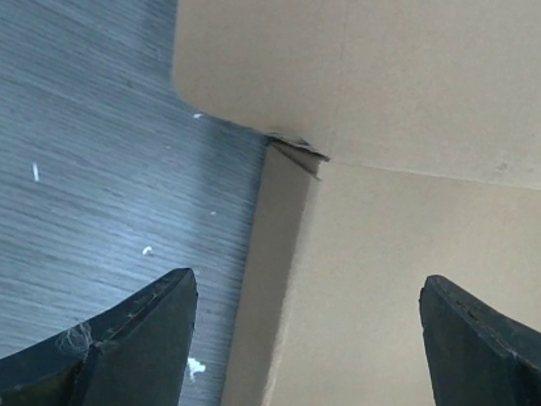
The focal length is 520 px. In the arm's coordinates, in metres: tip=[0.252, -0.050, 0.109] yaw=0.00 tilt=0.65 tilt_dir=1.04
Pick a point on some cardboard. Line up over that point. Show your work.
Cardboard: pixel (539, 45)
Where the gripper would land: (227, 187)
Offset right in the image ≈ 0.123 m
Offset up in the image ≈ 0.064 m
Image right, in the arm's axes = (cos(yaw), sin(yaw)) = (cos(0.00), sin(0.00)) = (1.000, 0.000)
Image up, in the arm's axes = (-sin(yaw), cos(yaw)) = (0.000, 1.000)
Move = offset right · image right + offset up · image up = 0.123 · (1.000, 0.000) + 0.064 · (0.000, 1.000) = (0.123, 0.064) m
New position = tip + move = (0.252, -0.050) + (0.123, 0.064) = (0.375, 0.014) m
Distance to move = √(0.123² + 0.064²) = 0.139 m
Lined up before moving (within 0.02 m)? 0.139 ≥ 0.02, so no
